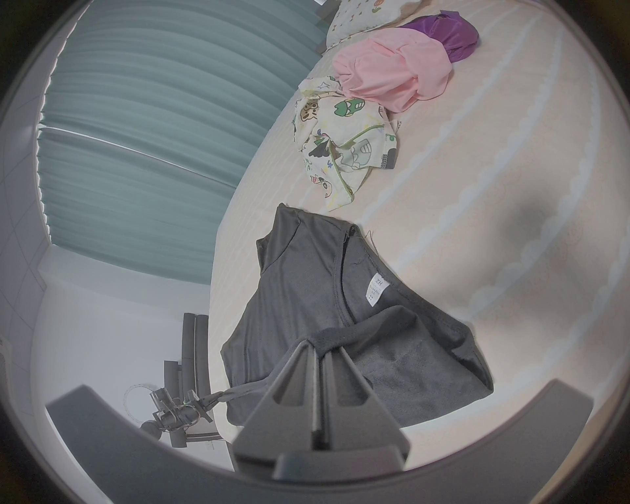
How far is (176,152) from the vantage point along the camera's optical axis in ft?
3.453

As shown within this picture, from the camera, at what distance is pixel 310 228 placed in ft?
0.900

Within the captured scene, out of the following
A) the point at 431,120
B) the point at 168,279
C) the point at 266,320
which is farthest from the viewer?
the point at 168,279

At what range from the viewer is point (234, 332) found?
45.8 centimetres

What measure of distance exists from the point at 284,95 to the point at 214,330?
167.0cm

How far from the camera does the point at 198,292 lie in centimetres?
214.6

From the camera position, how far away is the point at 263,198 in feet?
1.803

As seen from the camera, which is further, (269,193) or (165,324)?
(165,324)

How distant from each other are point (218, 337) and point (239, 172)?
1373 mm

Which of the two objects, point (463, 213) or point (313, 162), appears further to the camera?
point (313, 162)

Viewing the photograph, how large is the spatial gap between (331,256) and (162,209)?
200.1 cm

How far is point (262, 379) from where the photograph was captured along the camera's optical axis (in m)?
0.282

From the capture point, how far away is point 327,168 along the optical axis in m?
0.237

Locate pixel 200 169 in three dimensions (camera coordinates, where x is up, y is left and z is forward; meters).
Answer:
(0.731, 1.014, 1.256)

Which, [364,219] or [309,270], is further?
[309,270]

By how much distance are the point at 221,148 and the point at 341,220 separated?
1513 millimetres

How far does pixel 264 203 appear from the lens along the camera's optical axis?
53.1cm

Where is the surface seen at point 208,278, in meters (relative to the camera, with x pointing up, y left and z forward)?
(-0.399, 1.608, 2.323)

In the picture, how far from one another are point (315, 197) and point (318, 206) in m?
0.027

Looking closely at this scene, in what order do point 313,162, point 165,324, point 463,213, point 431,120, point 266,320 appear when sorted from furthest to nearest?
1. point 165,324
2. point 266,320
3. point 313,162
4. point 431,120
5. point 463,213

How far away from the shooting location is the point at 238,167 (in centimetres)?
136.8

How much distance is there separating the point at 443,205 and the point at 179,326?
2.628m

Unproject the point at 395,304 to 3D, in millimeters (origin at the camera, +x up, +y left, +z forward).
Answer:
(-52, -79, 153)
